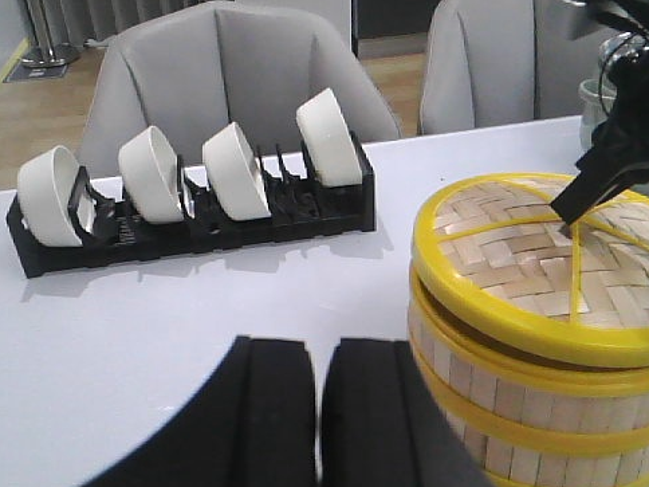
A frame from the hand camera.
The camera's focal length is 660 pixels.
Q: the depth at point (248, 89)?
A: 1067 mm
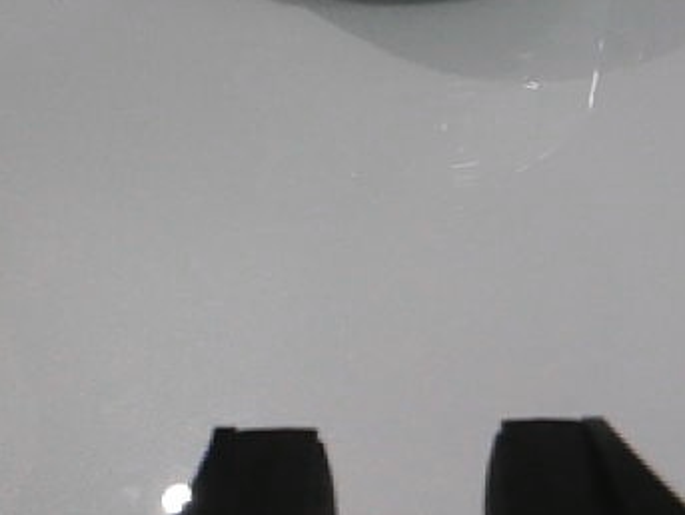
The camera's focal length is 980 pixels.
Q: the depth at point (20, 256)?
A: 465 mm
